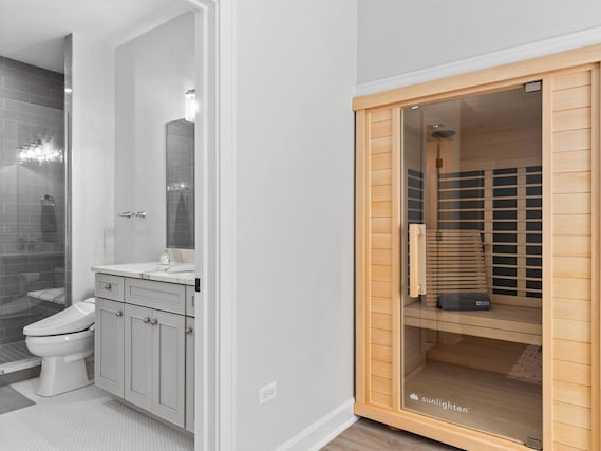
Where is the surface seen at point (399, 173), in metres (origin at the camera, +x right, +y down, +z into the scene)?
(0.57, -0.30, 2.40)

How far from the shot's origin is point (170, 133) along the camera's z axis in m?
3.40

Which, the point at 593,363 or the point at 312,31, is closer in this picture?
the point at 593,363

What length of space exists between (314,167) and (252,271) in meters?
0.71

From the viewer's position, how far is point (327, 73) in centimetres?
239

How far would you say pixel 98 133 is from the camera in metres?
3.70

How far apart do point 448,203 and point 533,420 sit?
1123mm

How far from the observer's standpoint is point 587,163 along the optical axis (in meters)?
1.81

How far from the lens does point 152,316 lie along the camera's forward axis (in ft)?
7.84

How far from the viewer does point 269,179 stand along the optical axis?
2014mm

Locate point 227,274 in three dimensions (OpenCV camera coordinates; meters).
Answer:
(-0.30, 0.20, 1.78)

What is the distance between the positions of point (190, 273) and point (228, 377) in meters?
0.91

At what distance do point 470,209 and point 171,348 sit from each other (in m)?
1.73

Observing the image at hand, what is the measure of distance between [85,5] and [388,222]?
2.74 m

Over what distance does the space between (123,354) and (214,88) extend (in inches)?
67.7

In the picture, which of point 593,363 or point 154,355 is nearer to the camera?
point 593,363

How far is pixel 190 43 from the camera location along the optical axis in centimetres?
322

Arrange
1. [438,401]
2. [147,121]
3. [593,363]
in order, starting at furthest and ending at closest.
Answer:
[147,121] → [438,401] → [593,363]

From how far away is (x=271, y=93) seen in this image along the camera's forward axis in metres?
2.04

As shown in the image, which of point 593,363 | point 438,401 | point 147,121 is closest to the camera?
point 593,363

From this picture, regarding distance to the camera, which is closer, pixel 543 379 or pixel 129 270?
pixel 543 379

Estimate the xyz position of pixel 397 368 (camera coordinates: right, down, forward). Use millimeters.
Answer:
(554, 812, 2393)

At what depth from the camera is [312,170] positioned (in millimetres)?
2282
